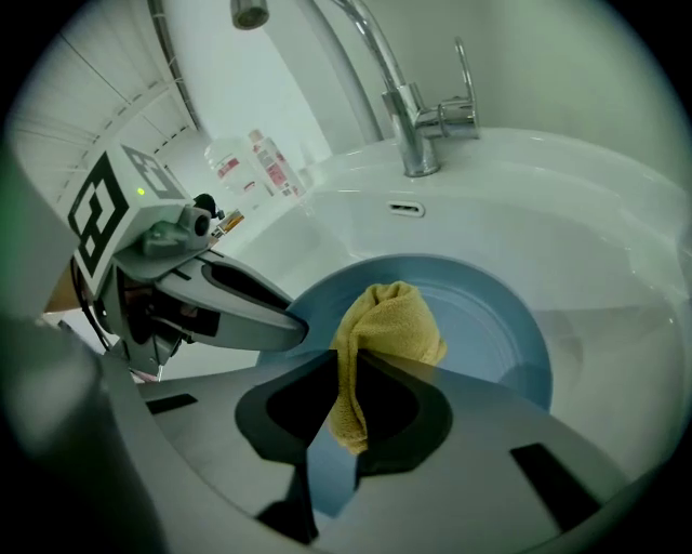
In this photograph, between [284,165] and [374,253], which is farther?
[284,165]

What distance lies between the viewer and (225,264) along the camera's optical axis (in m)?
0.12

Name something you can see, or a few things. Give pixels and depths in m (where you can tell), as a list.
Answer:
- curved chrome faucet (418, 122)
- folded yellow terry cloth (388, 321): 0.103 m

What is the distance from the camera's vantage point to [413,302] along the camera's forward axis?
0.10 metres

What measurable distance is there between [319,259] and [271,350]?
302 millimetres

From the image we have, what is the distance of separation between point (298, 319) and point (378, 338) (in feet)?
0.19

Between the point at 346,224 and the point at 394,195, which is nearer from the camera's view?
the point at 394,195

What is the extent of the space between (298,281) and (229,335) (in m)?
0.29

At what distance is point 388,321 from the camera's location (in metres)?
0.10

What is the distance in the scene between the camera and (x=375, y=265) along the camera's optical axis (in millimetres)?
120

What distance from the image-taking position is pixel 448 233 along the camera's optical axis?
0.517 ft

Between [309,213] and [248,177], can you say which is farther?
[248,177]

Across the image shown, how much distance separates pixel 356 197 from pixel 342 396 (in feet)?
0.83

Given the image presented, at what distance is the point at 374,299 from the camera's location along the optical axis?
113 millimetres

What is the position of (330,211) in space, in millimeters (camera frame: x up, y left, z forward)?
(130, 36, 327)

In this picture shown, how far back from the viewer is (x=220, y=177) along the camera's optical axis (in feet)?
3.21

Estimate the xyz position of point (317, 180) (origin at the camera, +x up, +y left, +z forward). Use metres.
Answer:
(0.272, 0.087, 0.431)

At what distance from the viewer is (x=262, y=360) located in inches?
4.66
